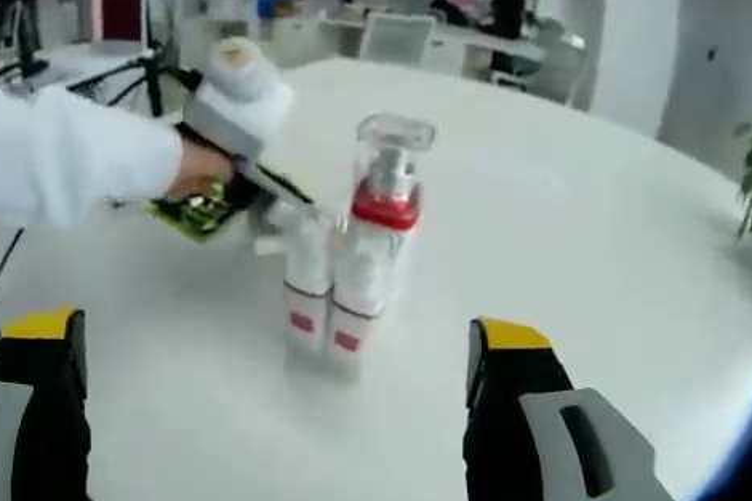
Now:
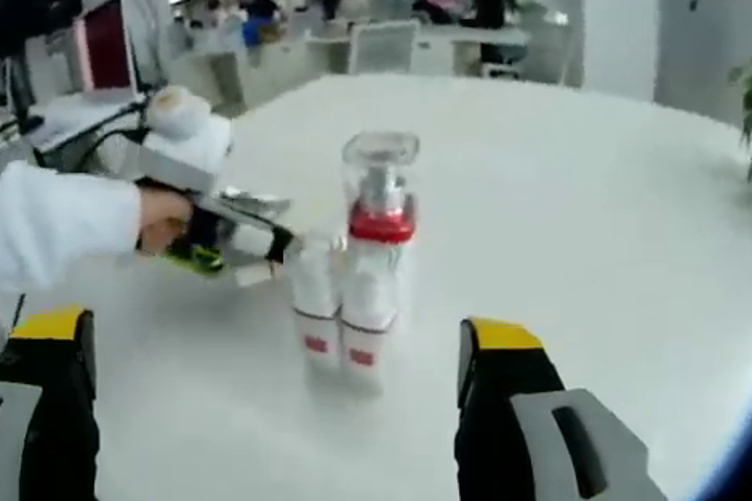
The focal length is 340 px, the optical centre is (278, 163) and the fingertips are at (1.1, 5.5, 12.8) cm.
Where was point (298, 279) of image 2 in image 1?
[294, 252]
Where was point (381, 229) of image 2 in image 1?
[384, 213]
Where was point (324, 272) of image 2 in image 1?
[322, 249]
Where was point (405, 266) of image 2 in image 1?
[405, 253]
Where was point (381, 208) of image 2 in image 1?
[388, 192]
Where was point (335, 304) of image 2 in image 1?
[327, 283]
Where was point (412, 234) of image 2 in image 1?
[414, 223]
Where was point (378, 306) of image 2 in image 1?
[372, 290]
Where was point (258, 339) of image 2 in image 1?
[245, 310]
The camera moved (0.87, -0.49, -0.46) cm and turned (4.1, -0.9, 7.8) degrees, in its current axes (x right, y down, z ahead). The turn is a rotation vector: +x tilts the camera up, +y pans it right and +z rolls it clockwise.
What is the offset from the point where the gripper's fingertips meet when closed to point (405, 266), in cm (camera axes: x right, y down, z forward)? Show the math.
Match in image 1: (405, 253)
Lens distortion: small
Without the rotation = (405, 253) rotated by (-4.1, 0.9, -7.8) degrees = (427, 261)
Shift in x = 427 - 405 = 22 px
Pixels from centre = 427 - 278 = 149 px
Depth = (focal length * move right - pixels from centre * move ahead) / shift = (340 * 0.87 - 149 * (-0.46)) / 22 = (295.8 - (-68.54)) / 22 = 364.34 / 22 = 16.6 cm
Right of the camera: about 6.7 cm
Down from the camera: about 5.4 cm
Offset = (right, down, depth) - fingertips = (6.7, 5.4, 16.6) - (1.1, 5.5, 12.8) = (5.6, -0.1, 3.8) cm
Would the fingertips close on that exact spot? no
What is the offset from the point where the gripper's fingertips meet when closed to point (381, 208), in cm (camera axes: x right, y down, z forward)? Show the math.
Match in image 1: (388, 192)
Lens distortion: too large to triangulate
Estimated depth: about 17.1 cm
Right of the camera: about 5.4 cm
Down from the camera: about 2.4 cm
Offset = (right, down, depth) - fingertips = (5.4, 2.4, 17.1) - (1.1, 5.5, 12.8) = (4.3, -3.1, 4.3) cm
Would the fingertips close on that exact spot? no
